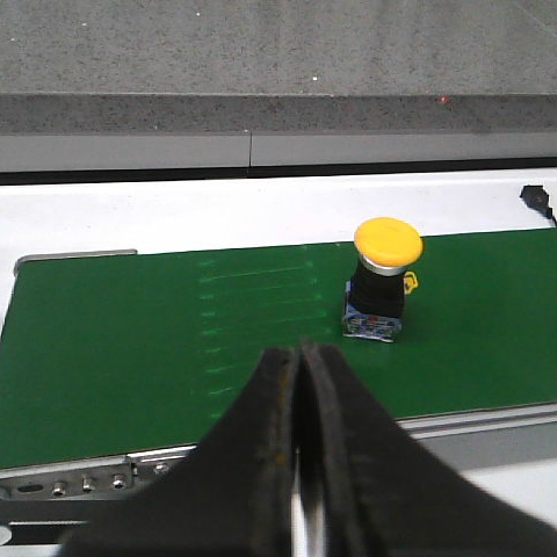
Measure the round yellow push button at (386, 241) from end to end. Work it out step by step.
Actual size ~ 3.7 cm
Opposite edges: (355, 241), (421, 241)
Size in pixels = 421 - 355 = 66 px
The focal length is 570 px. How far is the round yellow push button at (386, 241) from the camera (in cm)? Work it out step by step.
Distance from the camera = focal length * actual size / size in pixels = 570 * 3.7 / 66 = 32.0 cm
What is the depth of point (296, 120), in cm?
54.9
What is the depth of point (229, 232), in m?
0.526
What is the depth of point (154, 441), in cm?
29.8
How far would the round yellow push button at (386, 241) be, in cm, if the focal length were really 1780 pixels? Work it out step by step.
Distance from the camera = focal length * actual size / size in pixels = 1780 * 3.7 / 66 = 99.8 cm
